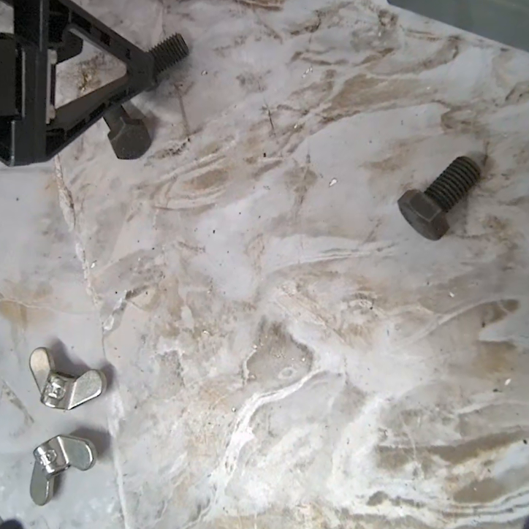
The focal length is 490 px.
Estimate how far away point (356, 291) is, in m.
0.235
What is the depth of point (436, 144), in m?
0.229
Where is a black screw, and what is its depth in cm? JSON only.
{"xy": [427, 205], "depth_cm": 20.6}
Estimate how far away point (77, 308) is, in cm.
30.0
